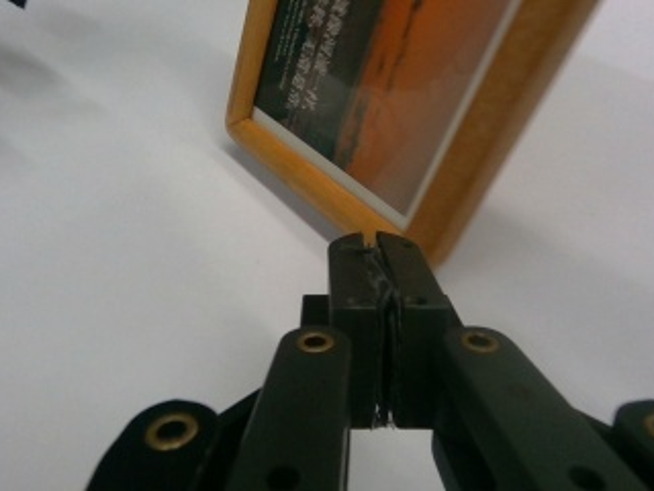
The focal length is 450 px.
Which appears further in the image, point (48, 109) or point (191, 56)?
point (191, 56)

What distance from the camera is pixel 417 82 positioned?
0.470 feet

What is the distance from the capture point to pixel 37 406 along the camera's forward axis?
0.15 metres

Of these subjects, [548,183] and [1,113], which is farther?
[1,113]

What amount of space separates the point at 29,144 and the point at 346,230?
0.575ft

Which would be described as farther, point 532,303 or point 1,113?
point 1,113

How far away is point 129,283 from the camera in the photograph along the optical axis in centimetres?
17.7

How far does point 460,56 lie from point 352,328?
9.7cm

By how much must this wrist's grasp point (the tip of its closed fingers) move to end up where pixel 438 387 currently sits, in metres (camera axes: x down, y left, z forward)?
(0.017, -0.008, -0.040)

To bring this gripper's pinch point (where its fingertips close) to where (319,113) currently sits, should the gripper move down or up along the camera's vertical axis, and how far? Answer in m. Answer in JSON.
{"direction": "up", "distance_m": 0.058}

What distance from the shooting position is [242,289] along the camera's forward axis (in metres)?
0.17

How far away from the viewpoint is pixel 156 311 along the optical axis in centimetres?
16.9

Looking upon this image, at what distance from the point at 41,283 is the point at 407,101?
157mm

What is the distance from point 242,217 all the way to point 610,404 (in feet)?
0.51

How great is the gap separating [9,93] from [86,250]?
0.14 metres

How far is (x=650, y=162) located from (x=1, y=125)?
1.081 feet

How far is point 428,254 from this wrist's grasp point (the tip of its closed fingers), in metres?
0.05

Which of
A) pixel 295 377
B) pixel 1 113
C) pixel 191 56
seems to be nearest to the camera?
pixel 295 377

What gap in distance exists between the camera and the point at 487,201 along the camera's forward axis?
0.640 feet

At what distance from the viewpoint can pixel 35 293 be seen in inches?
6.86

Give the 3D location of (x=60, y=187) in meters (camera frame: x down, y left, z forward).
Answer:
(-0.027, 0.125, 0.209)

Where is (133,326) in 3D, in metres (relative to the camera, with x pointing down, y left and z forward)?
(0.030, 0.072, 0.165)

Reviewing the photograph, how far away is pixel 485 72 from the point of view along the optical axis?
12.7cm

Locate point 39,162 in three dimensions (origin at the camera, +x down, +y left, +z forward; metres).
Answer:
(-0.041, 0.141, 0.219)

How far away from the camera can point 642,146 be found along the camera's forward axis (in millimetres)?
216

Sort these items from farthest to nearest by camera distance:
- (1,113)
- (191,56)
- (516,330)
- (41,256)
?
(191,56) → (1,113) → (41,256) → (516,330)

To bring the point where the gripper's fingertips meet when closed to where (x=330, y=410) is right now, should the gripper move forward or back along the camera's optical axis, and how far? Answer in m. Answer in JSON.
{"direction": "back", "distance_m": 0.057}
